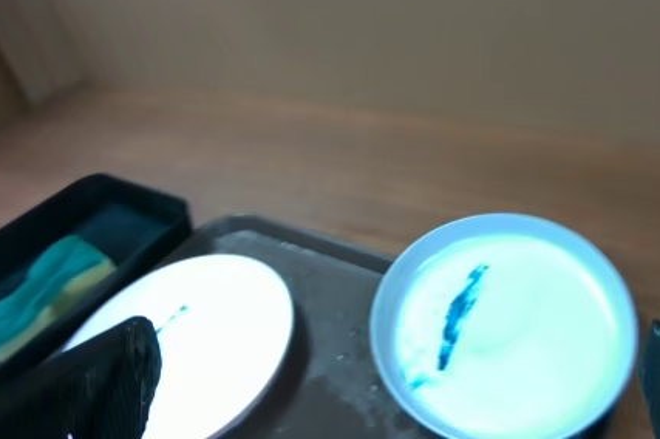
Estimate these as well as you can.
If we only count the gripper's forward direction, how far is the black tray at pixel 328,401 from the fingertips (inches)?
7.1 inches
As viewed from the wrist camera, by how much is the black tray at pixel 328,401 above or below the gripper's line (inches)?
down: 9.2 inches
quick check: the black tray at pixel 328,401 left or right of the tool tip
left
